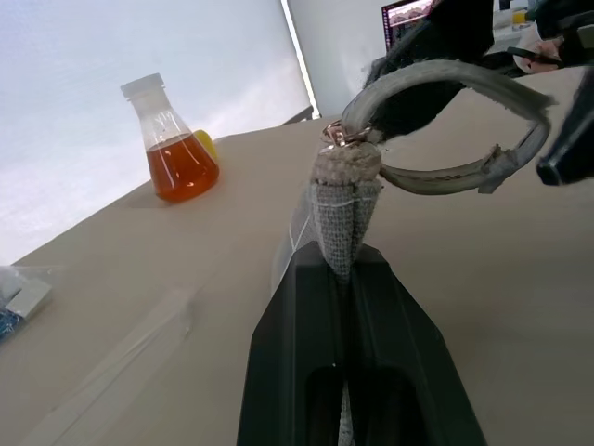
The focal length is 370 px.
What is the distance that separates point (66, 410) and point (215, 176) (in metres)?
0.413

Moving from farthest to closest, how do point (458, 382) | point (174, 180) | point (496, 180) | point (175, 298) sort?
point (174, 180) > point (175, 298) > point (496, 180) > point (458, 382)

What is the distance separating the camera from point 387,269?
2.86 inches

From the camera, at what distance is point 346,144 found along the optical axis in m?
0.072

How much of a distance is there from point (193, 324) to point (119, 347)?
6.7 cm

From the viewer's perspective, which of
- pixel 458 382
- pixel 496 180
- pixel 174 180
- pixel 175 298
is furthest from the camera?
pixel 174 180

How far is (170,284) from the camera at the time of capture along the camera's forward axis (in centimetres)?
35.7

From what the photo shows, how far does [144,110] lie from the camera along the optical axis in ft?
1.766

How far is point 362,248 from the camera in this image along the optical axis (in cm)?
7.9

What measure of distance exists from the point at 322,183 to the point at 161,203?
595 millimetres

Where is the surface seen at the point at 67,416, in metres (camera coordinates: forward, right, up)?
(0.250, -0.159, -0.132)

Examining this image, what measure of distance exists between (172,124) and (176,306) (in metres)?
0.339

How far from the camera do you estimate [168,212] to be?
566 mm

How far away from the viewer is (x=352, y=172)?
0.228ft

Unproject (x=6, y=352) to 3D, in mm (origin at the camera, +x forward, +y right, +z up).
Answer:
(361, -290, -127)

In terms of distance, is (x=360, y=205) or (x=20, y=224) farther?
(x=20, y=224)

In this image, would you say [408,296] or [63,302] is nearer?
[408,296]

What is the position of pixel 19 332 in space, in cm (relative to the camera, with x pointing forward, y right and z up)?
(38.9, -30.0, -11.5)

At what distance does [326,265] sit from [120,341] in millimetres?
293

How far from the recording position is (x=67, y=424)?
0.244 metres

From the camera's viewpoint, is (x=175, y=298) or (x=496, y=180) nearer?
(x=496, y=180)

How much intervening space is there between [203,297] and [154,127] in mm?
342

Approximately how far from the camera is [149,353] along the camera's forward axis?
0.276 m
